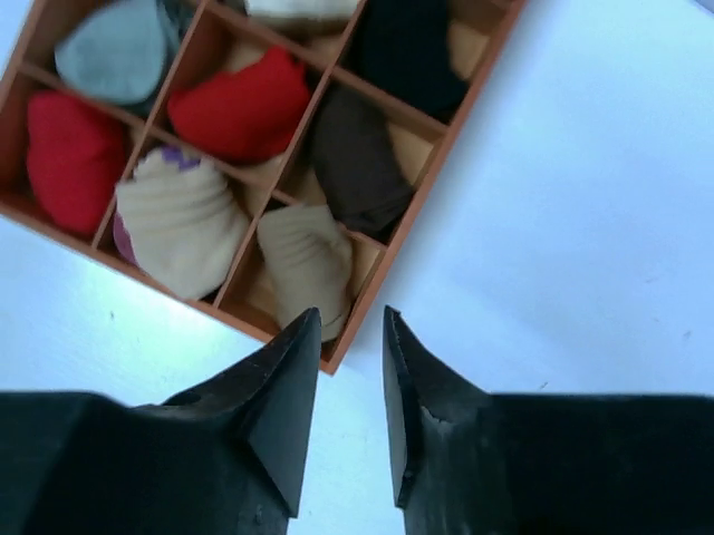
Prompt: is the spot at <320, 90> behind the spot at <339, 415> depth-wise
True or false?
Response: false

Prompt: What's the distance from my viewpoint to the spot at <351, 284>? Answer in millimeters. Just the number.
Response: 321

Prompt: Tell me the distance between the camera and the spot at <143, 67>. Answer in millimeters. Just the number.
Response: 267

